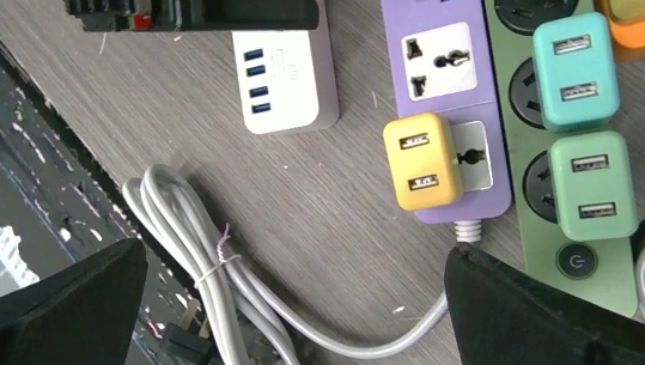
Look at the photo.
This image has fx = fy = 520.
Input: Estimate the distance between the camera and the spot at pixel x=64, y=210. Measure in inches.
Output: About 15.9 inches
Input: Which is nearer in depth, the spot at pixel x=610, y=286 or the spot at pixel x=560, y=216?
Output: The spot at pixel x=560, y=216
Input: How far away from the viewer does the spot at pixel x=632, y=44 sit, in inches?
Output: About 9.0 inches
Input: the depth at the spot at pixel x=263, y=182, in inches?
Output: About 13.2 inches
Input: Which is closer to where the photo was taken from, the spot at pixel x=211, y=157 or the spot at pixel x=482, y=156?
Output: The spot at pixel x=482, y=156
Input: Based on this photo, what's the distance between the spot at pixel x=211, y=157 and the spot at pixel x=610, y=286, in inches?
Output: About 9.6 inches
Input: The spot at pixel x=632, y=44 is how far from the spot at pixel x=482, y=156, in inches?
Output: About 3.1 inches
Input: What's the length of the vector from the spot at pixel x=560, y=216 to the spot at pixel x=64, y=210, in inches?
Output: About 14.2 inches
